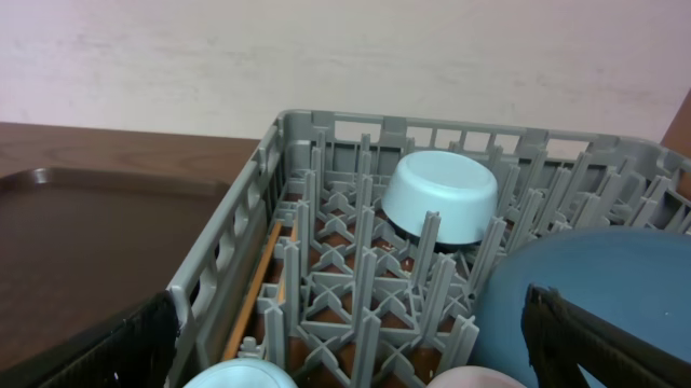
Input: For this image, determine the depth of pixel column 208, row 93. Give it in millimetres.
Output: The camera is 583 mm from pixel column 208, row 93.
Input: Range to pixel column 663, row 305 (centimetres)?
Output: 18.1 cm or so.
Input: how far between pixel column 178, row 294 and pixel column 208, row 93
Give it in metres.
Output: 0.472 m or so.
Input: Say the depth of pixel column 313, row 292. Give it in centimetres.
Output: About 30.4 cm from the camera.
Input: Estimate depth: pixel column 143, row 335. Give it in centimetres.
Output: 8.0 cm, roughly.
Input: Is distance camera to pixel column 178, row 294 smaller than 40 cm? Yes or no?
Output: Yes
